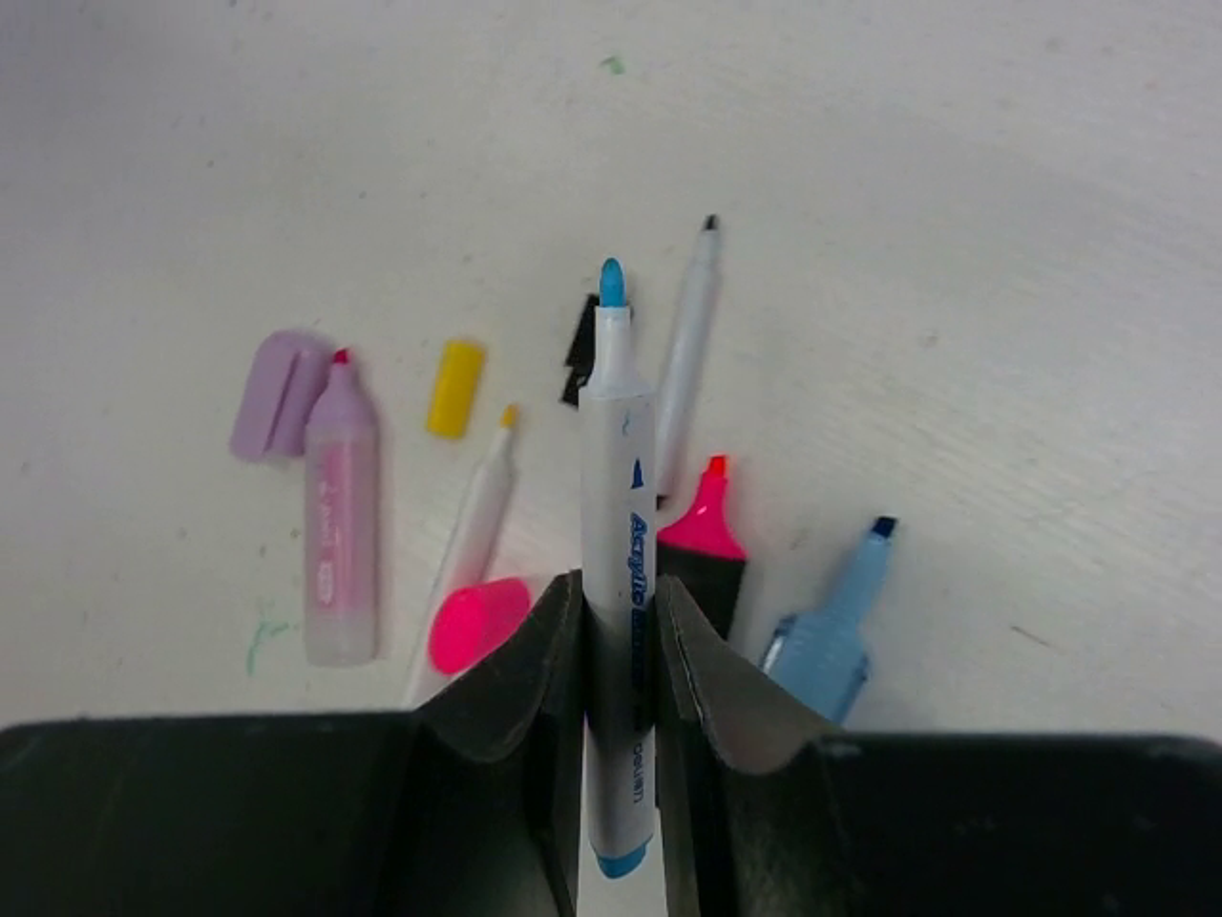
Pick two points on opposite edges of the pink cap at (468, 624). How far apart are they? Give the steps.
Real span: about 3.7 cm
Opposite edges: (428, 655), (525, 582)
Span in the image = sqrt((525 - 428)^2 + (655 - 582)^2) = 121 px
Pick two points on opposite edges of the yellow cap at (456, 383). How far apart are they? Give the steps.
Real span: about 3.1 cm
Opposite edges: (442, 436), (468, 340)
Span in the image = sqrt((468 - 442)^2 + (436 - 340)^2) = 99 px
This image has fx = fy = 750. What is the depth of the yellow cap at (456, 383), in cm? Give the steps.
Distance = focal length * real span / span in the image = 750 * 3.1 / 99 = 23.5 cm
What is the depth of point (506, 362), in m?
0.239
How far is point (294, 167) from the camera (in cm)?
26.8
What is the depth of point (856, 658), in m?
0.194
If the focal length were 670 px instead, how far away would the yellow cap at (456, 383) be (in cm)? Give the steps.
Distance = focal length * real span / span in the image = 670 * 3.1 / 99 = 21.0 cm
